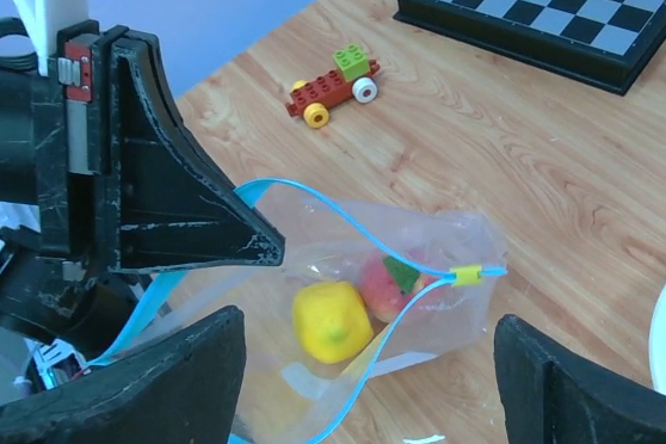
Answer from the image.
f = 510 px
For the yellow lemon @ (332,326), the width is 6cm.
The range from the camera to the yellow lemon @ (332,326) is 39cm.
